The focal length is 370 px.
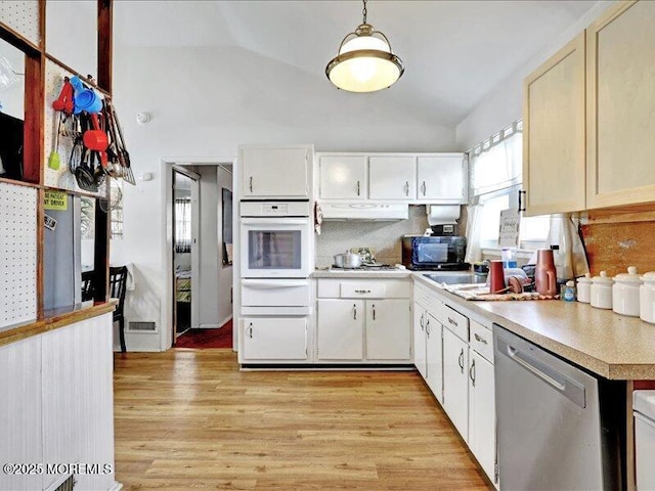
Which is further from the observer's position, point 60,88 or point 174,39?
point 174,39

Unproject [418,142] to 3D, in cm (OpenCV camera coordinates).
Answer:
(98, -112, 398)

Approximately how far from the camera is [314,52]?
337cm

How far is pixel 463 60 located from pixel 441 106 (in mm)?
874

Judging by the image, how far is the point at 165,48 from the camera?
3.80m

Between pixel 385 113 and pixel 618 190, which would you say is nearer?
pixel 618 190

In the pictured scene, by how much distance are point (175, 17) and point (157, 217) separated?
6.26 ft

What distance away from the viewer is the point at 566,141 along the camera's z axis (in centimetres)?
165

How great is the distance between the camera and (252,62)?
12.6 feet

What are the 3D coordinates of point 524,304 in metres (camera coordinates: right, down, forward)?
(0.96, 0.29, 1.78)

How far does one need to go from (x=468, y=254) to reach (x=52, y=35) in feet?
14.0

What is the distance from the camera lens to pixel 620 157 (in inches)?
53.0

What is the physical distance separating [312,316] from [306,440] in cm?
128

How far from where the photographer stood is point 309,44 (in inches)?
128

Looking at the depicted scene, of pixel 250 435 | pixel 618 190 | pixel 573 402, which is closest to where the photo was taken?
pixel 573 402

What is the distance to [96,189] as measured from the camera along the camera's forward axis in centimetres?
162

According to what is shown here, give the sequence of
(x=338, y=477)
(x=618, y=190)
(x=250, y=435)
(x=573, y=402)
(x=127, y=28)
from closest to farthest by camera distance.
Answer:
1. (x=573, y=402)
2. (x=618, y=190)
3. (x=338, y=477)
4. (x=250, y=435)
5. (x=127, y=28)

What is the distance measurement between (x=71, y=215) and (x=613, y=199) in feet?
7.10

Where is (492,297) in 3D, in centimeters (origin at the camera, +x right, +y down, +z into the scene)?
(86, 27, 190)

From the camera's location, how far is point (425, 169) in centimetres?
370

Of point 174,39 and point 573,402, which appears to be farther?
point 174,39

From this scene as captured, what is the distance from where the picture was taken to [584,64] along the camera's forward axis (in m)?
1.52

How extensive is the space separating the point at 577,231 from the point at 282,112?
3.00 m
